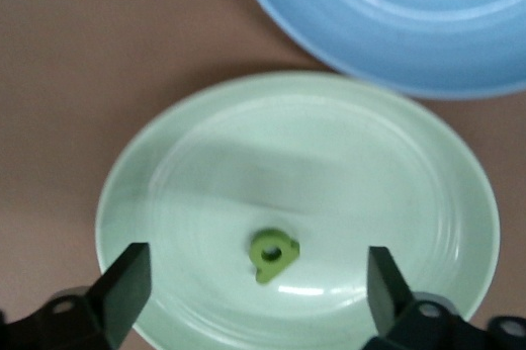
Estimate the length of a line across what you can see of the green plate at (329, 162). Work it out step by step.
Actual span ≈ 18.8 cm
Opposite edges: (97, 214), (497, 214)
Span in the image = 497 - 97 = 400 px
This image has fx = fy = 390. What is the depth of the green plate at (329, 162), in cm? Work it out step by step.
Distance from the camera = focal length × actual span / span in the image = 390 × 18.8 / 400 = 18.3 cm
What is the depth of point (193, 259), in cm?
21.7
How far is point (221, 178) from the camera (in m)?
0.198
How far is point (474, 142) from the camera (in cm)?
19.4
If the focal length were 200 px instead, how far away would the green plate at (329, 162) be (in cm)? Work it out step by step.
Distance from the camera = focal length × actual span / span in the image = 200 × 18.8 / 400 = 9.4 cm
